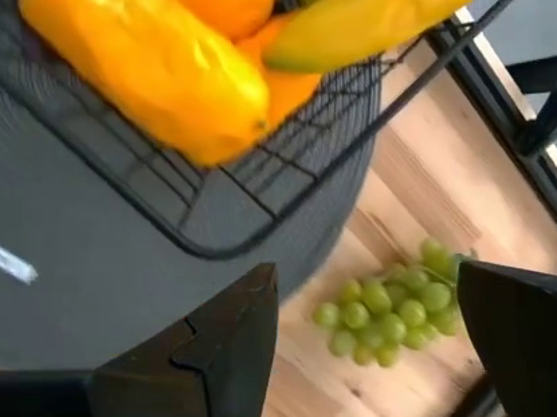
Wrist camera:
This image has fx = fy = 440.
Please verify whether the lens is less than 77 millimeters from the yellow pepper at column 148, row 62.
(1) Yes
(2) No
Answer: 2
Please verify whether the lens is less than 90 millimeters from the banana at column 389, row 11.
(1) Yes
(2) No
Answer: 2
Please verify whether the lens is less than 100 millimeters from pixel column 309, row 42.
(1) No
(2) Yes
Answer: 1
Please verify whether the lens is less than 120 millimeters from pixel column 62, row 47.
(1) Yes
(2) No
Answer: 2
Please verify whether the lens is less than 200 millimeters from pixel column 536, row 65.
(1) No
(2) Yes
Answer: 1
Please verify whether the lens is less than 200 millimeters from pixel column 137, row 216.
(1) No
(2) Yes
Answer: 1
